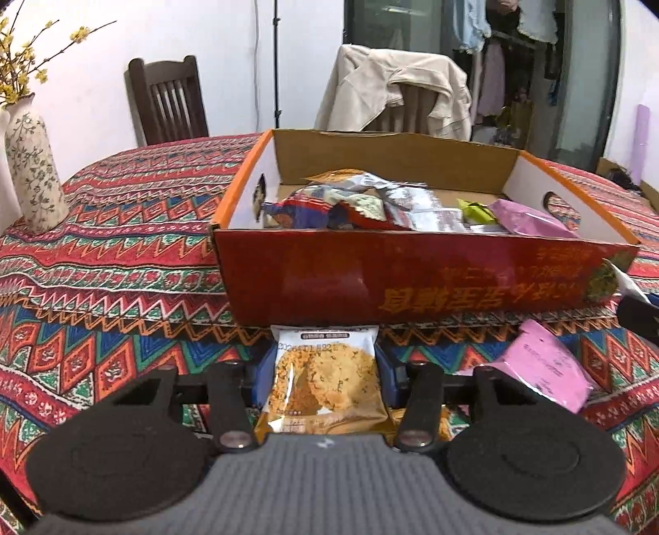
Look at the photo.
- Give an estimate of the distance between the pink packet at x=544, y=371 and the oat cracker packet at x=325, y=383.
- about 12.1 cm
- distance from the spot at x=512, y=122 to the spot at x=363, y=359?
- about 419.0 cm
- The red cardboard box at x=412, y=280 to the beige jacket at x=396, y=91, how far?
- about 108.0 cm
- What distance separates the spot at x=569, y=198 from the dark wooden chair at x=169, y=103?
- about 98.5 cm
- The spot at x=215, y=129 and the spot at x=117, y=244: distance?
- about 107.9 cm
